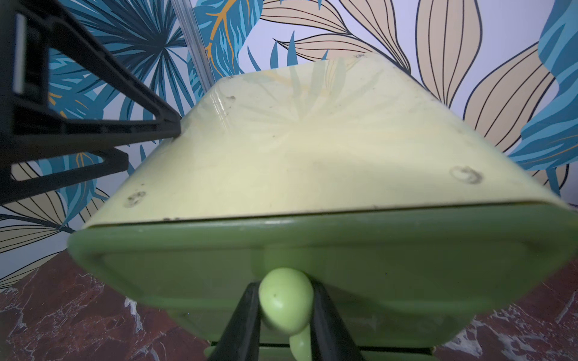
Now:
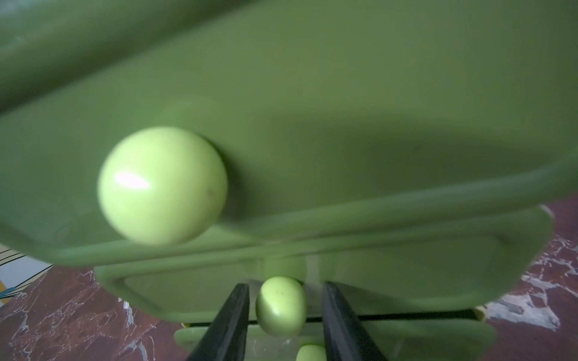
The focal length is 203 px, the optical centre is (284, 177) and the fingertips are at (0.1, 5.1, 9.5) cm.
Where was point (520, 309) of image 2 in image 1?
[458, 340]
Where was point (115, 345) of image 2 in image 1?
[126, 349]
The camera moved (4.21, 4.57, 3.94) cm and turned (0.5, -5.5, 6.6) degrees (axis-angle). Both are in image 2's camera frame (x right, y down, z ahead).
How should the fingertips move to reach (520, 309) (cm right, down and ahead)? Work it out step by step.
Same point in image 1: (458, 340)
Lens distortion: small, but non-square pixels can throw off triangulation
Depth ~ 15.1 cm
Right of the camera ~ 17.6 cm
Down from the camera ~ 9.1 cm
Offset = (right, down, depth) - fingertips = (17.6, 9.1, 15.1) - (0.1, 5.1, 9.5) = (17.5, 4.0, 5.6) cm
Between the fingers? no
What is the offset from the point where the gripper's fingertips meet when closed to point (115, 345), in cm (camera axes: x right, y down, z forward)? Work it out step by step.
Same point in image 1: (126, 349)
Lens distortion: small
With the camera's turn undone = (126, 349) rotated by (-0.5, 5.5, -6.6) degrees = (173, 356)
Disparity in x = 173 - 115 = 58 px
Pixels from centre = 173 - 284 = -111 px
Depth = (focal length * move right - pixels from centre * move ahead) / disparity = (203 * 4.21 - (-111) * 3.94) / 58 = (854.63 - (-437.34)) / 58 = 1291.97 / 58 = 22.3 cm
Right of the camera ~ -18.6 cm
Down from the camera ~ 17.3 cm
Offset = (right, down, depth) - fingertips = (-18.6, 17.3, 22.3) - (0.1, 5.1, 9.5) = (-18.7, 12.2, 12.8) cm
Between the fingers? no
